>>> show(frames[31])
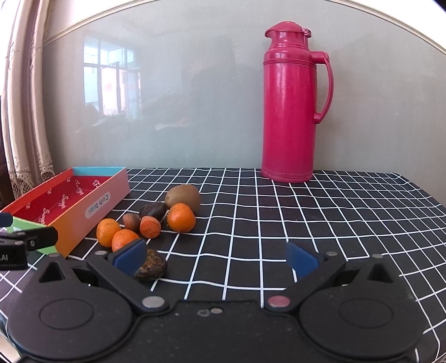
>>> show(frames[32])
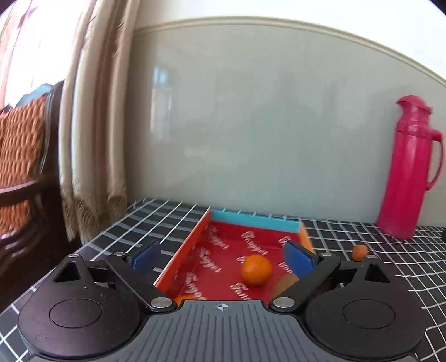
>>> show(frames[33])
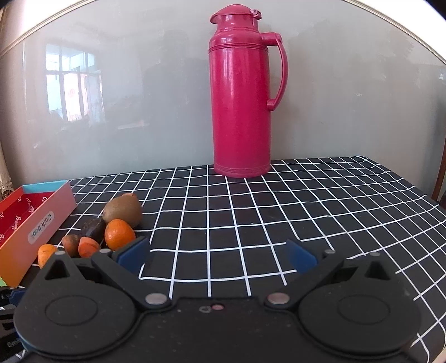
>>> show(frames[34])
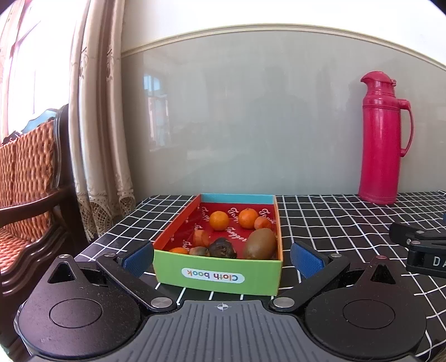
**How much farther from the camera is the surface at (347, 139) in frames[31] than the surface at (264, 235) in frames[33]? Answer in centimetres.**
27.6 centimetres

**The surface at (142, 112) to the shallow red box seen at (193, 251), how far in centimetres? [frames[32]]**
47.0 centimetres

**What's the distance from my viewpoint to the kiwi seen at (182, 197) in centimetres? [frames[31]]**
32.2 centimetres

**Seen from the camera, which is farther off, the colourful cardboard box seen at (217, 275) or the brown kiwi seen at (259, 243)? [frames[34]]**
The brown kiwi

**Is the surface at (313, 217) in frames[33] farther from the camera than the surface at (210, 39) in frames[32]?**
No

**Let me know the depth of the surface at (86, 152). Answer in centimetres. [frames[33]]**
50.8 centimetres

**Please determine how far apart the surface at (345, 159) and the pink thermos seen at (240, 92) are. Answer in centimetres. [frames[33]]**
38.0 centimetres

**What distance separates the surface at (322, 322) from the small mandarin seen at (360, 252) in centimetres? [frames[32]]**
35.8 centimetres

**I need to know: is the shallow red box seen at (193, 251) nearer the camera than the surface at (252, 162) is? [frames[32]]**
Yes

